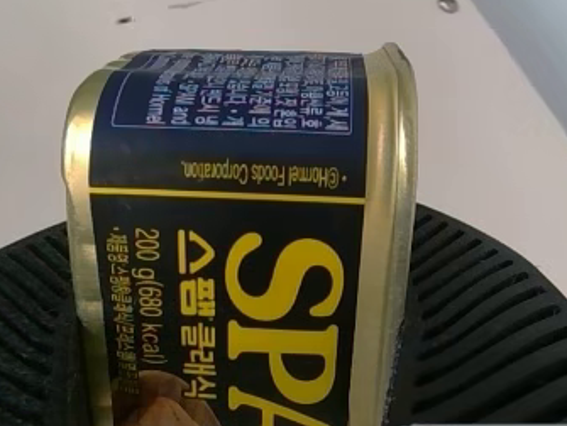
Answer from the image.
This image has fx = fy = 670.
Which is further into the scene, the point at (209, 9) or the point at (371, 164)?
point at (209, 9)
What's the camera's distance to the can at (244, 322)? [m]
0.091
Does the gap between the lens and the point at (183, 298) exceed 0.04 meters?
Yes.
Depth of the point at (337, 379) from the viewer? [m]
0.093
How much distance separates the camera from the point at (329, 338)? [m]
0.091
The can at (244, 322) from the point at (209, 9), distance? [m]
0.335
Checking: how far is the point at (332, 223) from my camera right now? [m]
0.085
Quick check: how far is the point at (337, 379) from the point at (183, 328)? [m]
0.023
